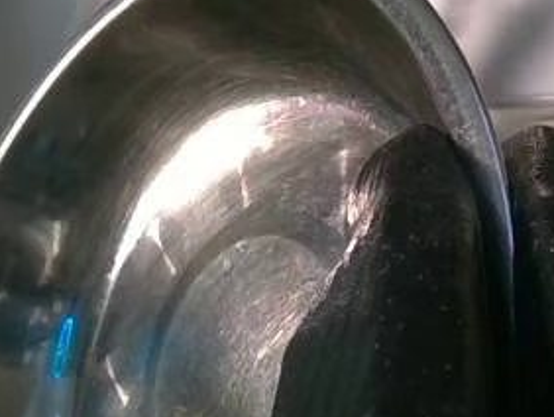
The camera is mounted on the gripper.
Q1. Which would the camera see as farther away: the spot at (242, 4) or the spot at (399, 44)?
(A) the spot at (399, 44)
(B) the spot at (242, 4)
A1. (B)

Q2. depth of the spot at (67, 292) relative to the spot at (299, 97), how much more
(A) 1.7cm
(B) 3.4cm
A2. (B)

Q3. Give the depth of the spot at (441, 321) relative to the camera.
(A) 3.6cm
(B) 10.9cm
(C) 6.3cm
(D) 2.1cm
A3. (C)

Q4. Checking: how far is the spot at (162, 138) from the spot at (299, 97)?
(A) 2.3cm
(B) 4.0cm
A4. (B)

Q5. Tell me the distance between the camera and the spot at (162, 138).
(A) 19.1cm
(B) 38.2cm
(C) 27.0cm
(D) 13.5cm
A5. (A)

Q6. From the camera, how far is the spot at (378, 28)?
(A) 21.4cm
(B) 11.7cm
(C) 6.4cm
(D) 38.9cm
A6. (B)

